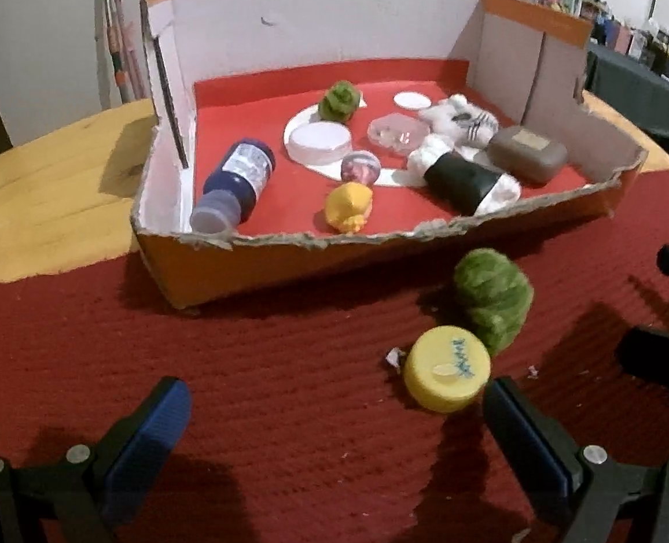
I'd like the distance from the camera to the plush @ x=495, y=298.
About 0.127 m.

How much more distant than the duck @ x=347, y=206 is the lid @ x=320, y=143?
About 0.055 m.

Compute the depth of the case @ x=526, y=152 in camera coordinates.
About 0.194 m.

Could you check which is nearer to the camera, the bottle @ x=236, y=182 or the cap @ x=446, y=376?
The cap.

